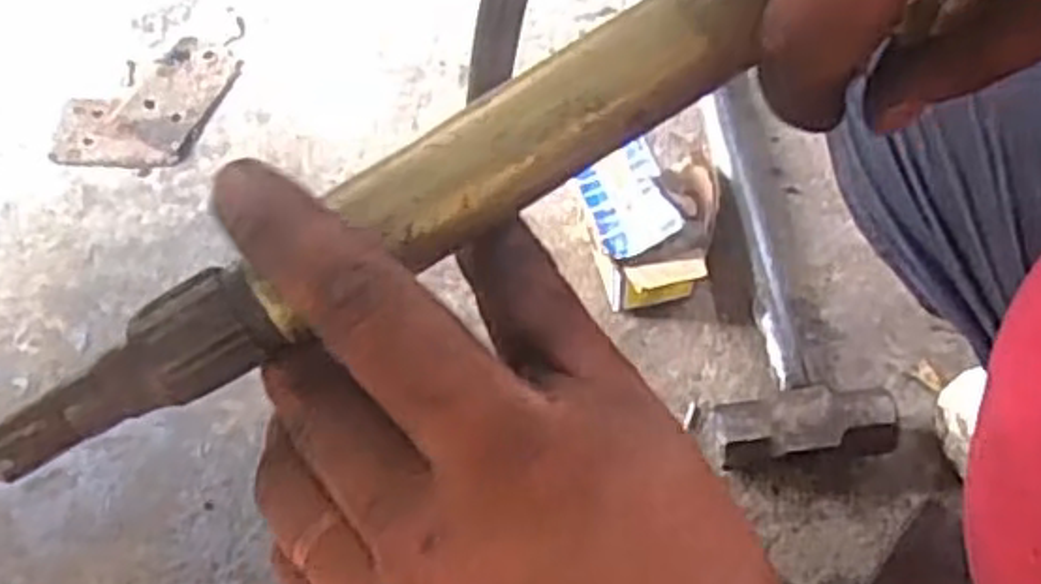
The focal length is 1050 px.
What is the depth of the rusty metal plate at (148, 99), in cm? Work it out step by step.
Edges: (54, 163), (235, 50)
Physical span ≈ 21.8 cm
Apparent span = √((235 − 54)² + (163 − 50)²) = 213 px
Distance from the camera = focal length × physical span / apparent span = 1050 × 21.8 / 213 = 107.5 cm
